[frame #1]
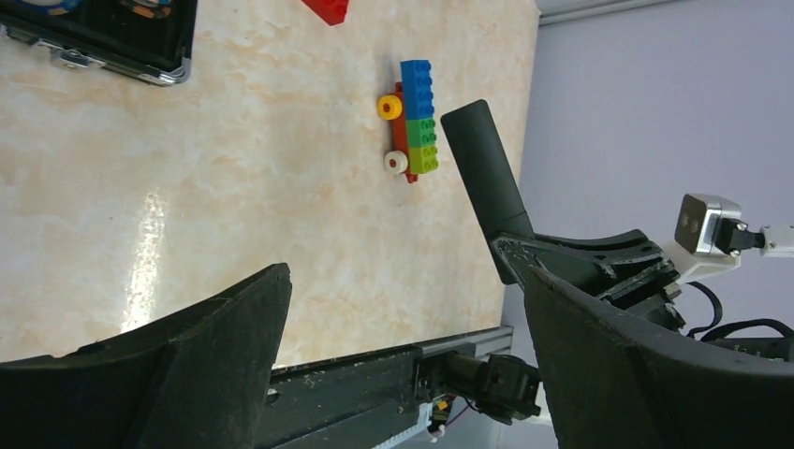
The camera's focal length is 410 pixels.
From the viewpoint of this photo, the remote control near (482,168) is 31.6 cm away.
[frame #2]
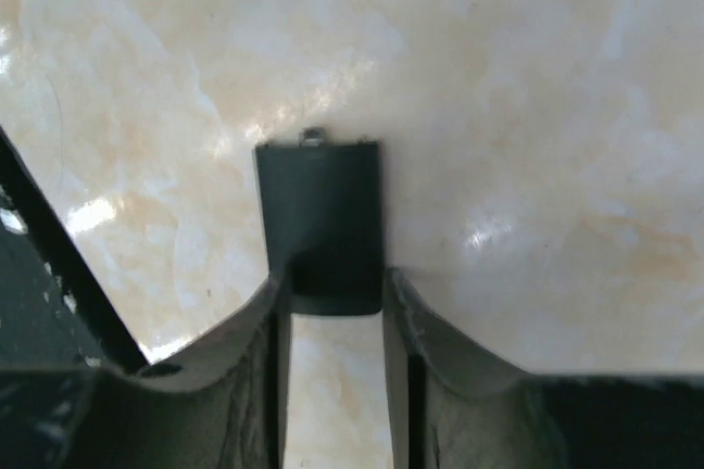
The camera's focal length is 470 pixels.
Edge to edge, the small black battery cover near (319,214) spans 3.8 cm.
